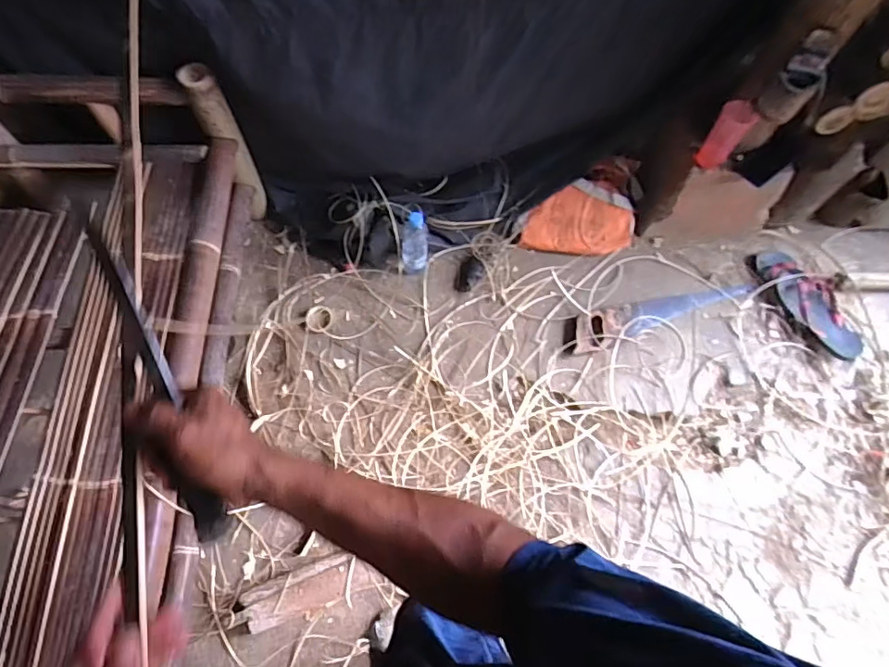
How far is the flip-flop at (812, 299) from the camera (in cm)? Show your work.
Edges: (763, 251), (854, 360)
Physical size ≈ 37.5 cm
Apparent size = √((854 − 763)² + (360 − 251)²) = 142 px
Focal length ≈ 550 px
Depth = focal length × physical size / apparent size = 550 × 37.5 / 142 = 145.2 cm
